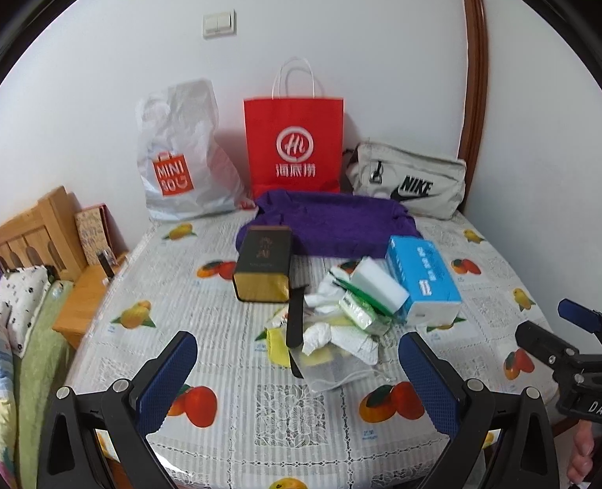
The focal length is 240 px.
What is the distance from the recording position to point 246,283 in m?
0.332

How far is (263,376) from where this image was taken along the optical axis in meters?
0.256

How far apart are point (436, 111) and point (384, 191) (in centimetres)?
38.6

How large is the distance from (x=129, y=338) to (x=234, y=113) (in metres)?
0.596

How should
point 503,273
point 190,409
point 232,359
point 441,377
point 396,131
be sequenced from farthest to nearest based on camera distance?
point 396,131
point 503,273
point 232,359
point 190,409
point 441,377

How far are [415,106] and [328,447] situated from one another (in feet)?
2.778

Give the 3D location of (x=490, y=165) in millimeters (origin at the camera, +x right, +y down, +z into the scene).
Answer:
(633, -283, 593)

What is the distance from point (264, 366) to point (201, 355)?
86mm

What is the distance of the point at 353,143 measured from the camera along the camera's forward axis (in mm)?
672

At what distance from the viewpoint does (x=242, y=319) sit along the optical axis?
1.080 feet

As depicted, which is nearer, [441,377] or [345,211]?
[441,377]

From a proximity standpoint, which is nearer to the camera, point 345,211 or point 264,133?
point 264,133

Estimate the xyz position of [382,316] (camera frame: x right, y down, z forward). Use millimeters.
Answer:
(103, 88, 279)

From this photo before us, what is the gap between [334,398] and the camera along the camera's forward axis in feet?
0.765

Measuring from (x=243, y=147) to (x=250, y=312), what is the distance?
1.615ft

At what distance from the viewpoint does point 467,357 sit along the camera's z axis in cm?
26.1

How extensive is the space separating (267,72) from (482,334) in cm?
75.9

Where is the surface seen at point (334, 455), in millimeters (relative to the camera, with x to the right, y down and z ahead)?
(36, 215, 176)

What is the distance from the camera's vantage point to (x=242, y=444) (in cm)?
18.4

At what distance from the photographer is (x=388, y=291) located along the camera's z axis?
0.306 metres

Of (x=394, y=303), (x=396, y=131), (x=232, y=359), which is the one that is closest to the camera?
(x=232, y=359)

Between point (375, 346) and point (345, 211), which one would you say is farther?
point (345, 211)

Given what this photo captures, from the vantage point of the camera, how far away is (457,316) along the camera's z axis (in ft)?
1.070
